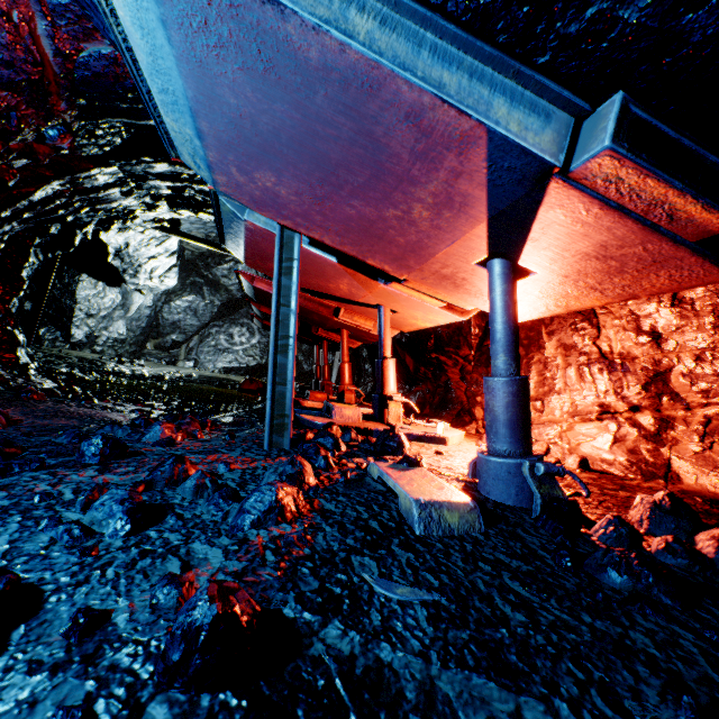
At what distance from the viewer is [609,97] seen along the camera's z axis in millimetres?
1303

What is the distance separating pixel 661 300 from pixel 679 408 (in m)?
1.03

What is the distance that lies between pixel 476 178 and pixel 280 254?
1746 millimetres

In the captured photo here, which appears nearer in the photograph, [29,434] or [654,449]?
[29,434]

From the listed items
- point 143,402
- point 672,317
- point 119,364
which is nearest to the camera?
point 672,317

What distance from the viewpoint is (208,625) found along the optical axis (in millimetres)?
837

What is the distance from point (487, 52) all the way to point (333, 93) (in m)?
0.55

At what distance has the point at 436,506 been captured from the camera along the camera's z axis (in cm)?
166

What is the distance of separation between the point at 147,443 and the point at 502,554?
2.52m

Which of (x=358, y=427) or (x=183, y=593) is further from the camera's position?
(x=358, y=427)

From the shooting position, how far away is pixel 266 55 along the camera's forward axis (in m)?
1.30

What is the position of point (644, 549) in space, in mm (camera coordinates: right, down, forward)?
(1273, 851, 1606)

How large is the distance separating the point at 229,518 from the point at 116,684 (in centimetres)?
76

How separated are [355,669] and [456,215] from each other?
6.05ft

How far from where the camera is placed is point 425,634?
102 cm

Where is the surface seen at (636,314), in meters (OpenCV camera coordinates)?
(2.71, -0.44, 3.51)

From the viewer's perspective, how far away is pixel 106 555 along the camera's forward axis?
47.7 inches

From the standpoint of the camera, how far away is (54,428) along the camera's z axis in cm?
307

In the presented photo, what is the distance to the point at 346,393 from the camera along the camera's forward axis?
705 centimetres

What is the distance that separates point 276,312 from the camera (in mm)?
2836

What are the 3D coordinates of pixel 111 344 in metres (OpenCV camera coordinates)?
(-9.75, -0.60, 14.16)

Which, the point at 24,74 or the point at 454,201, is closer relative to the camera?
the point at 454,201

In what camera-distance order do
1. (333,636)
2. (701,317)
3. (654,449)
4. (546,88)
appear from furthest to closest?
(654,449) > (701,317) > (546,88) > (333,636)
